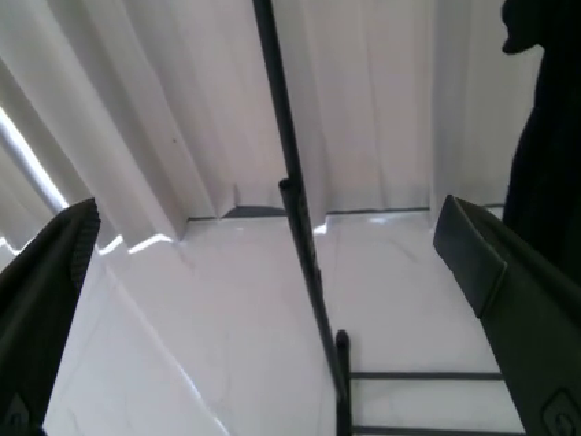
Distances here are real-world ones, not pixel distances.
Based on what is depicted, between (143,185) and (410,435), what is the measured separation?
109.3 centimetres

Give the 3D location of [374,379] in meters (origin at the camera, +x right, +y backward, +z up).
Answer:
(0.215, -1.184, -0.418)

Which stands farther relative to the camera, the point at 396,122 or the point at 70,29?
the point at 396,122

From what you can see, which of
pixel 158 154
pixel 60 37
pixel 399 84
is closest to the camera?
pixel 60 37

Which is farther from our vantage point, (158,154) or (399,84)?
(158,154)

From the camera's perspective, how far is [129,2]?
1.148m

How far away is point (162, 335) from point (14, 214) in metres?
0.858

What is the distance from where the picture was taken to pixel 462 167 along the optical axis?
4.825 feet

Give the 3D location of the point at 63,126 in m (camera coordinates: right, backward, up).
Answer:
(-0.704, -1.311, 0.285)

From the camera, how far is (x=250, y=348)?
1306 millimetres

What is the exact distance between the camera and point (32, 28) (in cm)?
111.8

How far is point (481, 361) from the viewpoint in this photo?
117.5 cm

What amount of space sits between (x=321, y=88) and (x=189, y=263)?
2.481ft

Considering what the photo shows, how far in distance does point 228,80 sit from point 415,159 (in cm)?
63.5

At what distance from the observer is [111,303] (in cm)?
151.2

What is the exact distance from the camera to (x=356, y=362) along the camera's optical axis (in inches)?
48.29

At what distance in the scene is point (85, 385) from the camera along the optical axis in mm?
1292

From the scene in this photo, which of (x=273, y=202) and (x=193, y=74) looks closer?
(x=193, y=74)

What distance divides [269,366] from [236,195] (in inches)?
26.71

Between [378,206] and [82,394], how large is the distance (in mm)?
1142

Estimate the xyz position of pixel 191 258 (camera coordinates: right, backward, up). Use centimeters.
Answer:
(-36.7, -161.3, -14.9)

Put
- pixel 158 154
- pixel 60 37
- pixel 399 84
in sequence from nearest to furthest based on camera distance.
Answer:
1. pixel 60 37
2. pixel 399 84
3. pixel 158 154

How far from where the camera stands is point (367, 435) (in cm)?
108.5
